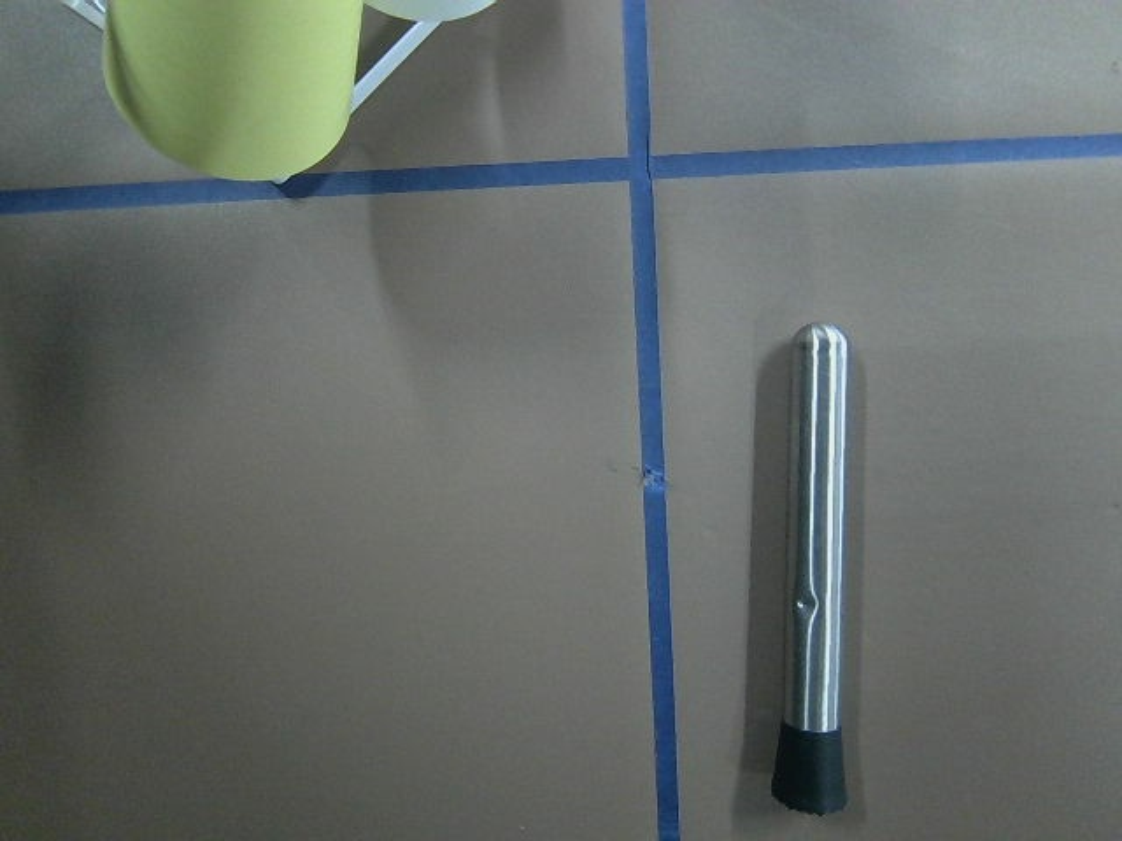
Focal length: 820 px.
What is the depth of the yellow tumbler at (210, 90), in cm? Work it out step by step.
Actual size ≈ 7.0 cm
Endpoints: (109, 90), (351, 90)
Apparent size = 351 - 109 = 242 px
Distance from the camera = focal length * actual size / apparent size = 820 * 7.0 / 242 = 23.7 cm
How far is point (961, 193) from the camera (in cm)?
35.0
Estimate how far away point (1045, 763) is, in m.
0.375
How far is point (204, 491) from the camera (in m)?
0.356
